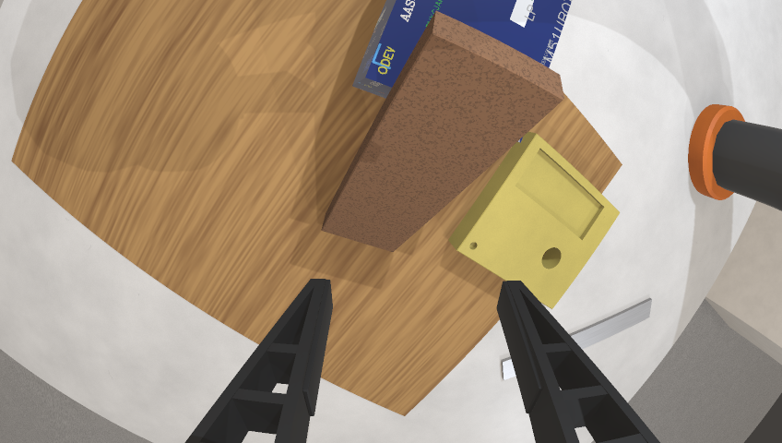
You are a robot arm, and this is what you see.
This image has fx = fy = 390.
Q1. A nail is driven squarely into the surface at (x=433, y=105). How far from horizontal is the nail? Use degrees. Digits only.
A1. 42

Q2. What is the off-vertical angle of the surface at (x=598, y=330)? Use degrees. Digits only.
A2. 90

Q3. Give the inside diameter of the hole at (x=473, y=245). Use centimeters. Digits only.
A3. 0.5

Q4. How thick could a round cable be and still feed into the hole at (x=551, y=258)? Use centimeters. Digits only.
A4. 1.6

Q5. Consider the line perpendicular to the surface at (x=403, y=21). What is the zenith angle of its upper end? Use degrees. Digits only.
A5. 0

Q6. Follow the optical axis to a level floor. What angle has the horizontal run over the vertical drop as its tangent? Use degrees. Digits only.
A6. 20

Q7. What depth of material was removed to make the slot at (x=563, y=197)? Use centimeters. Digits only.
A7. 0.4

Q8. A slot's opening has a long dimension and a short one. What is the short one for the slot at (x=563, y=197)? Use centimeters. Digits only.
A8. 2.9

